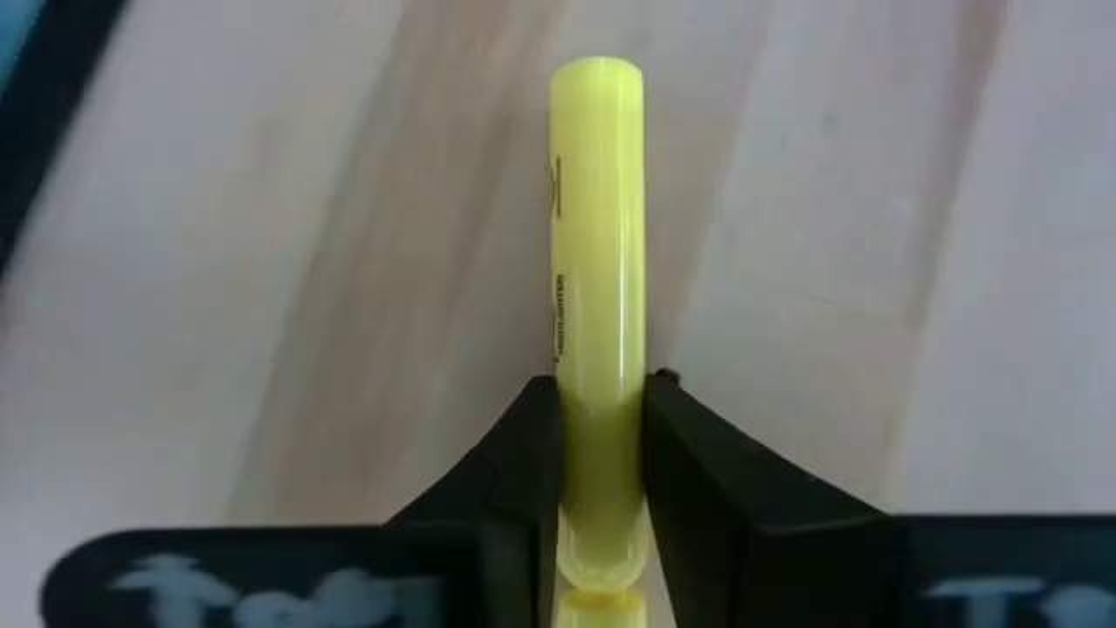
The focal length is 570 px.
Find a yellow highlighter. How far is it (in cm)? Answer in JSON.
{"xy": [595, 84], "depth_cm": 10.1}
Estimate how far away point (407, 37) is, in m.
0.12
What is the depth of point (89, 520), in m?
0.12
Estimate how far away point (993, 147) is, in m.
0.11
